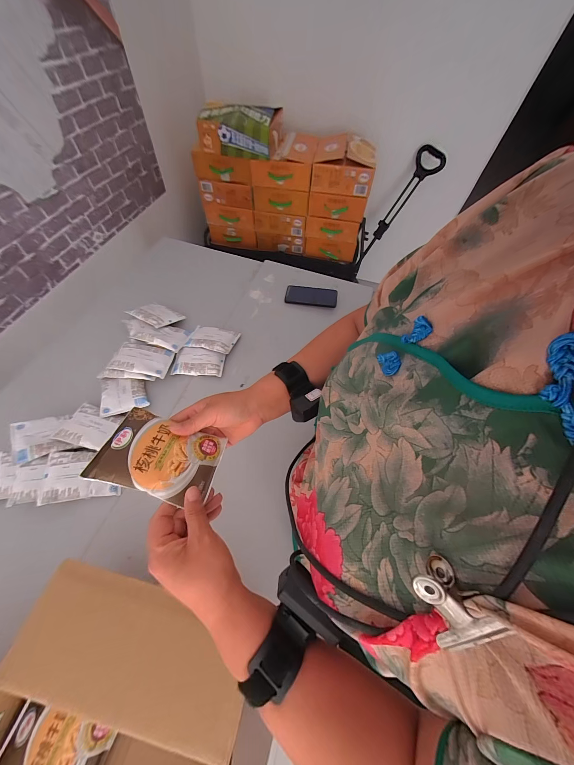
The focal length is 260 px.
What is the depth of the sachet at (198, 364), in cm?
69.1
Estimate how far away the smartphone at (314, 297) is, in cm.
84.4
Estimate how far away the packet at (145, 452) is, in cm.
31.4
